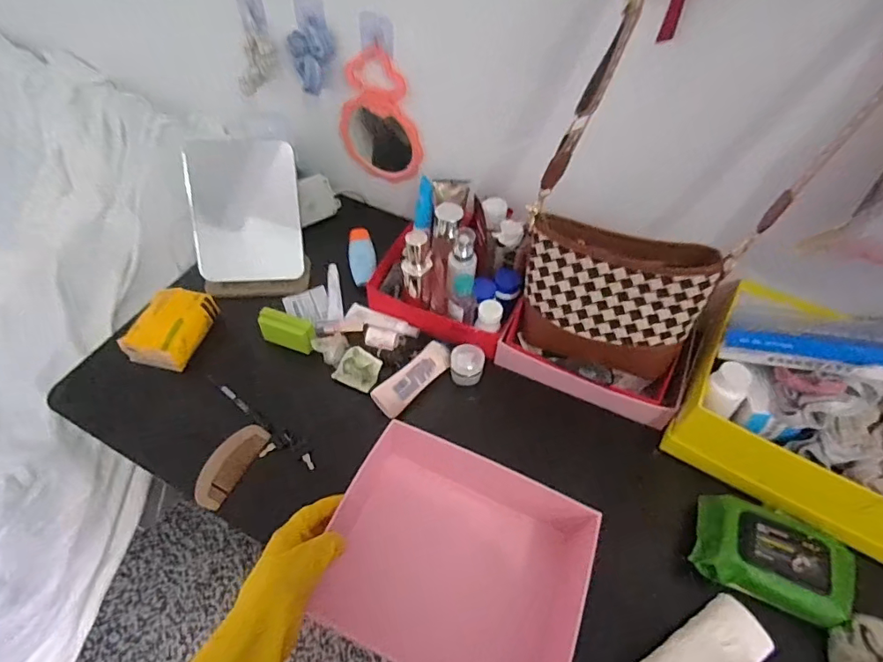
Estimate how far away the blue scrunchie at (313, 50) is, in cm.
77.5
